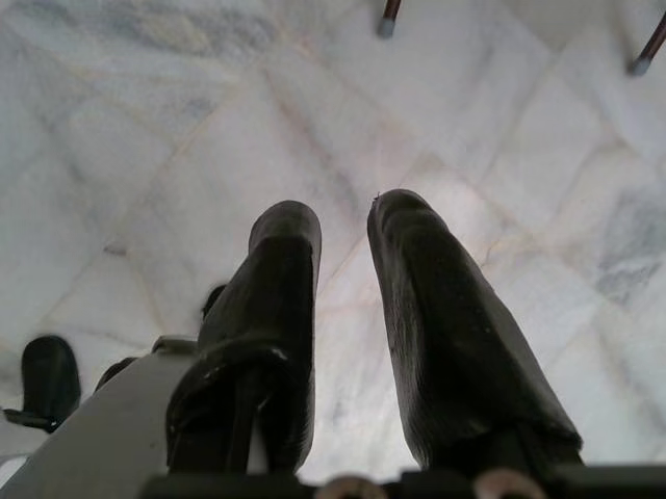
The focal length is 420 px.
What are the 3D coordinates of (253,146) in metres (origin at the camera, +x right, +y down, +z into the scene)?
(-0.118, -0.147, 0.623)

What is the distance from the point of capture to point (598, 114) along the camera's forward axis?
2.316ft

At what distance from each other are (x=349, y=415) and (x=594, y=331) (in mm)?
438

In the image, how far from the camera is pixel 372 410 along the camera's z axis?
0.639m

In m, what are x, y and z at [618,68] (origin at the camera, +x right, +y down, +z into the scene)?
(0.496, -0.305, 0.717)

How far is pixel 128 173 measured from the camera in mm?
599

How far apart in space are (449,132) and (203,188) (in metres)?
0.391

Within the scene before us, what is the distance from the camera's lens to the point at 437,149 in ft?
2.171

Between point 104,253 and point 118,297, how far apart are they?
0.067 metres

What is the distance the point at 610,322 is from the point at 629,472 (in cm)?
77.3

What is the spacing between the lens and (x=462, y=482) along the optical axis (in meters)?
0.067

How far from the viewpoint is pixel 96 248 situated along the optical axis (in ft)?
1.941

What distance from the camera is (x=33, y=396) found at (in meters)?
0.558

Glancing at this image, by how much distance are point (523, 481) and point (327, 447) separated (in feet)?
2.045

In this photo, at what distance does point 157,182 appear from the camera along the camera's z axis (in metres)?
0.604

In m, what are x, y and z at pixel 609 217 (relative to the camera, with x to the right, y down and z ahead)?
(0.471, -0.045, 0.705)

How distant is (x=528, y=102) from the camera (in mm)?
686

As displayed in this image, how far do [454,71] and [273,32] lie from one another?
292 millimetres
